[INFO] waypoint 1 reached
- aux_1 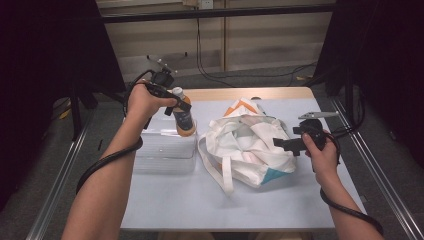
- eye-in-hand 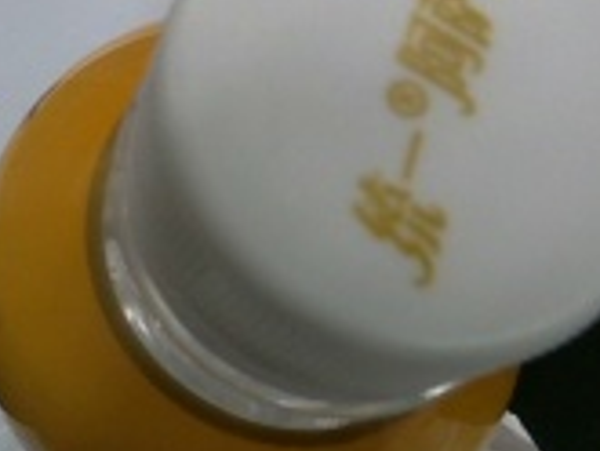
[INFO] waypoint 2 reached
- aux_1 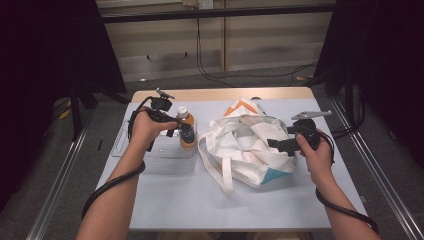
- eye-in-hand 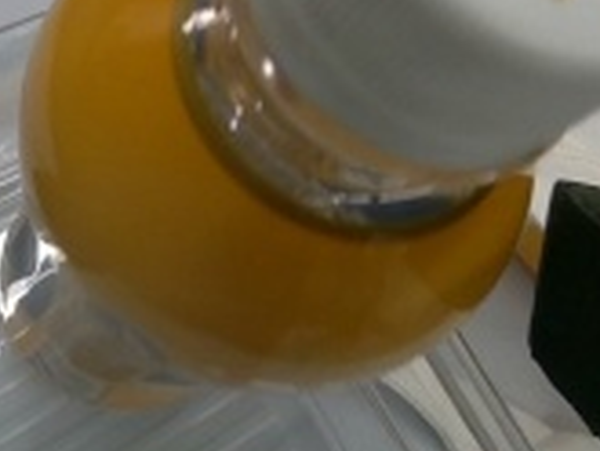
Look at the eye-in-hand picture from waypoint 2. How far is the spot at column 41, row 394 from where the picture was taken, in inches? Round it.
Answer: 8
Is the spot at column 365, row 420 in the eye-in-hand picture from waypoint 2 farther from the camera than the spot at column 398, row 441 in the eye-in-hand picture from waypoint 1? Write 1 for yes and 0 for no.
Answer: 1
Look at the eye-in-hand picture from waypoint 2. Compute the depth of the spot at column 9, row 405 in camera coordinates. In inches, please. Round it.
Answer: 8
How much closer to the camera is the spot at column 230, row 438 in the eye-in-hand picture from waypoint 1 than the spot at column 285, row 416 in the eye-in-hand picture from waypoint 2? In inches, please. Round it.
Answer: 6
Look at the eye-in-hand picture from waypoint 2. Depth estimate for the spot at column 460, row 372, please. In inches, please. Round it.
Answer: 10
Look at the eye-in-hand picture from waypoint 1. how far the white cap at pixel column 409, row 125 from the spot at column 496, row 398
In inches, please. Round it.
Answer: 2
